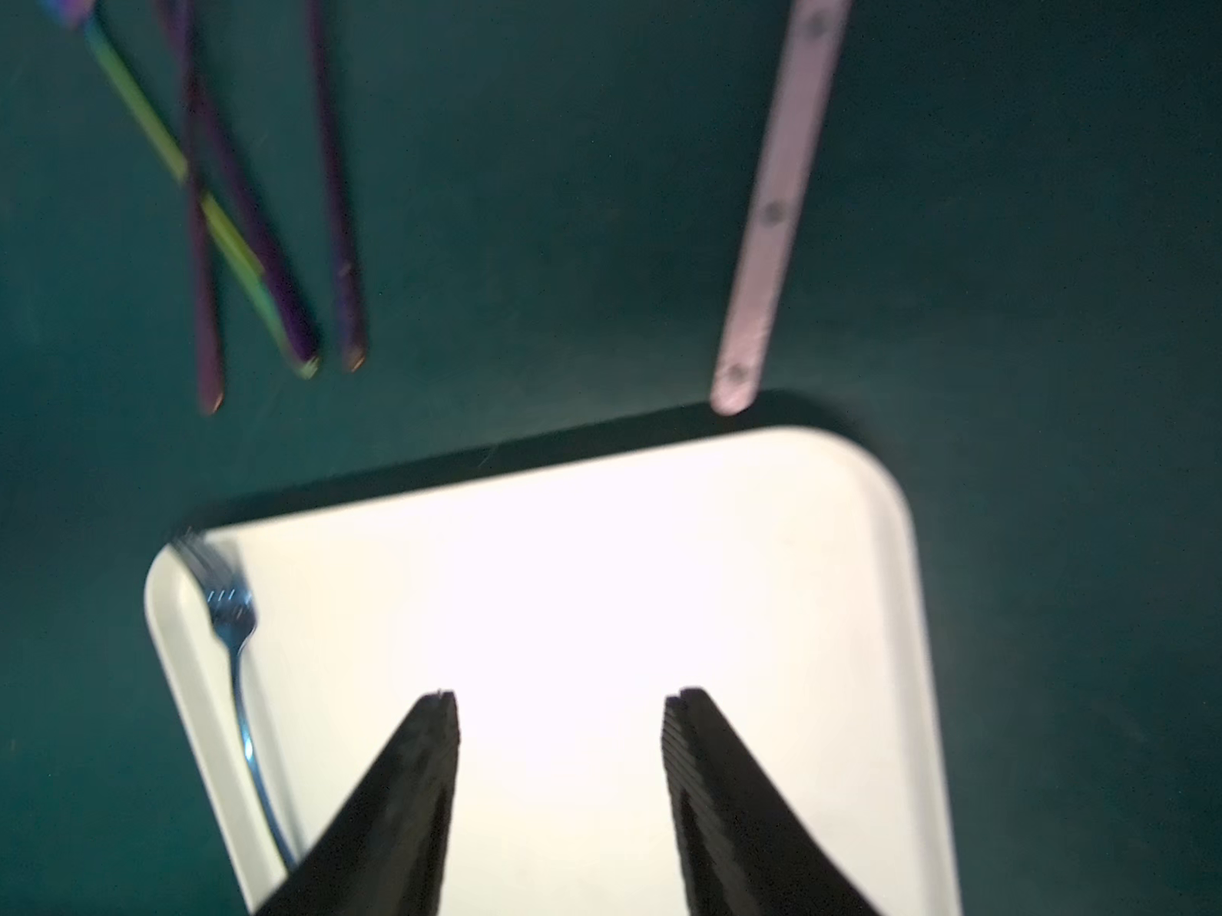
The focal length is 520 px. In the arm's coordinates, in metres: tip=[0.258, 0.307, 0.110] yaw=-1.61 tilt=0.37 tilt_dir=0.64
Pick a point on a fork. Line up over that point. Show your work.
Fork: pixel (220, 580)
Where the gripper would land: (626, 548)
Error right in the image ≈ -0.178 m
Error up in the image ≈ -0.029 m
Image right, in the arm's axes = (cos(yaw), sin(yaw)) = (cos(-1.61), sin(-1.61)) = (-0.039, -0.999)
Image up, in the arm's axes = (-sin(yaw), cos(yaw)) = (0.999, -0.039)
Move = error right × image right + error up × image up = -0.178 × (-0.039, -0.999) + (-0.029) × (0.999, -0.039) = (-0.022, 0.179) m
New position = tip + move = (0.258, 0.307) + (-0.022, 0.179) = (0.236, 0.486) m
Distance to move = √((-0.022)² + 0.179²) = 0.180 m
Lined up before the move (within 0.02 m)? 0.180 ≥ 0.02, so no
